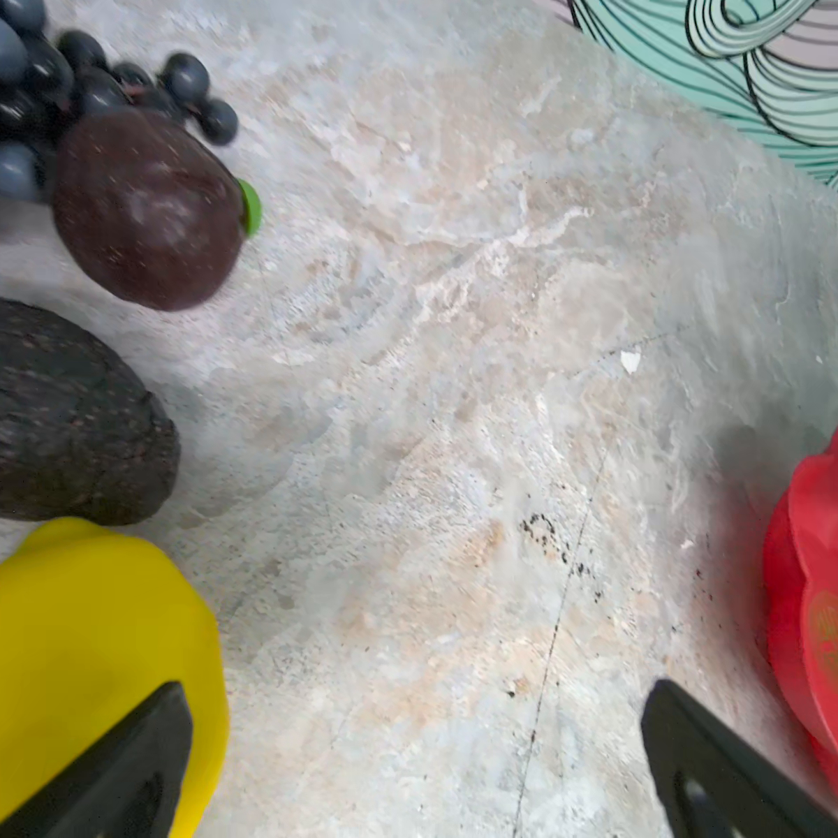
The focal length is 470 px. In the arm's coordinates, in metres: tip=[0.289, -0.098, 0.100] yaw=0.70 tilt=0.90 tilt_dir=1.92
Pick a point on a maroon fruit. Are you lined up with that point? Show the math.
Maroon fruit: at (147, 210)
Spot straight below the gripper: (307, 665)
Gap right in the picture ≈ -0.071 m
Gap up in the picture ≈ 0.128 m
Picture right, in the arm's axes = (cos(yaw), sin(yaw)) = (cos(0.70), sin(0.70)) = (0.765, 0.644)
Picture up, in the arm's axes = (-sin(yaw), cos(yaw)) = (-0.644, 0.765)
Move = gap right × picture right + gap up × picture up = -0.071 × (0.765, 0.644) + 0.128 × (-0.644, 0.765) = (-0.137, 0.052) m
Goal = tip + move = (0.289, -0.098) + (-0.137, 0.052) = (0.152, -0.046) m
Length of the move = √((-0.137)² + 0.052²) = 0.147 m
Lined up (within 0.02 m)? 0.147 ≥ 0.02, so no
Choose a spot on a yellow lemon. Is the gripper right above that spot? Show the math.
Yellow lemon: at (60, 653)
Spot straight below the gripper: (307, 665)
Gap right in the picture ≈ -0.067 m
Gap up in the picture ≈ 0.008 m
Picture right, in the arm's axes = (cos(yaw), sin(yaw)) = (cos(0.70), sin(0.70)) = (0.765, 0.644)
Picture up, in the arm's axes = (-sin(yaw), cos(yaw)) = (-0.644, 0.765)
Move = gap right × picture right + gap up × picture up = -0.067 × (0.765, 0.644) + 0.008 × (-0.644, 0.765) = (-0.056, -0.037) m
Goal = tip + move = (0.289, -0.098) + (-0.056, -0.037) = (0.233, -0.135) m
Length of the move = √((-0.056)² + (-0.037)²) = 0.067 m
Lined up (within 0.02 m)? 0.067 ≥ 0.02, so no
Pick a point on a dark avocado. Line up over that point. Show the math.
Dark avocado: at (2, 410)
Spot straight below the gripper: (307, 665)
Gap right in the picture ≈ -0.091 m
Gap up in the picture ≈ 0.061 m
Picture right, in the arm's axes = (cos(yaw), sin(yaw)) = (cos(0.70), sin(0.70)) = (0.765, 0.644)
Picture up, in the arm's axes = (-sin(yaw), cos(yaw)) = (-0.644, 0.765)
Move = gap right × picture right + gap up × picture up = -0.091 × (0.765, 0.644) + 0.061 × (-0.644, 0.765) = (-0.109, -0.012) m
Goal = tip + move = (0.289, -0.098) + (-0.109, -0.012) = (0.180, -0.110) m
Length of the move = √((-0.109)² + (-0.012)²) = 0.110 m
Lined up before the move (within 0.02 m)? 0.110 ≥ 0.02, so no
